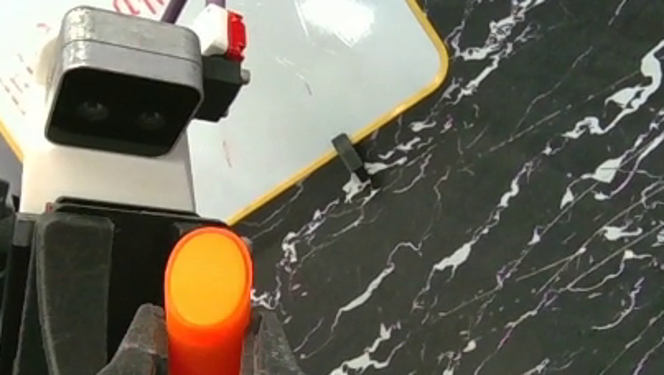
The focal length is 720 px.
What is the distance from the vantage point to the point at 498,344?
17.36 inches

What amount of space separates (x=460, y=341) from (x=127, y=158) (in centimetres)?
28.8

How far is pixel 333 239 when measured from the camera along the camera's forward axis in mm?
562

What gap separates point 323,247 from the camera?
56.2 centimetres

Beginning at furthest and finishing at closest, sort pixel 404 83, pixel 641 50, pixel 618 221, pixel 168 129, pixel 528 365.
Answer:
1. pixel 404 83
2. pixel 641 50
3. pixel 618 221
4. pixel 528 365
5. pixel 168 129

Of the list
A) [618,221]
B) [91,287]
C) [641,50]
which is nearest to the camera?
[91,287]

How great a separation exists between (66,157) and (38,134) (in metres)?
0.011

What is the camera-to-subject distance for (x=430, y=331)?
0.470 m

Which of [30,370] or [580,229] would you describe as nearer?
[30,370]

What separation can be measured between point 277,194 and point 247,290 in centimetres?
47.1

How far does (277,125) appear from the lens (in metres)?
0.584

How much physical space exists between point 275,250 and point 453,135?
0.168 m

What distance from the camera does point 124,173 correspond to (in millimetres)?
231

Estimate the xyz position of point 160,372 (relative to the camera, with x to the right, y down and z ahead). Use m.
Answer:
(-0.026, 0.028, 0.103)

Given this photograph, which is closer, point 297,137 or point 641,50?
point 641,50

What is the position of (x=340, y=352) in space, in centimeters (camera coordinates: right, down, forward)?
(0.5, 11.5, 49.3)

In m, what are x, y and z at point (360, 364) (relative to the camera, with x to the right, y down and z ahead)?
(0.018, 0.120, 0.481)

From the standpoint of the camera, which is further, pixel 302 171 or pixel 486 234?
pixel 302 171

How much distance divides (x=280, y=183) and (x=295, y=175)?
14mm

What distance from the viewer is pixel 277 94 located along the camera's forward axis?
0.580 metres

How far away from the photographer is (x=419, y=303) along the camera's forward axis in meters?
0.487

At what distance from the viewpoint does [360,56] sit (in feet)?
1.865

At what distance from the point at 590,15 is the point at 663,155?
0.151 meters
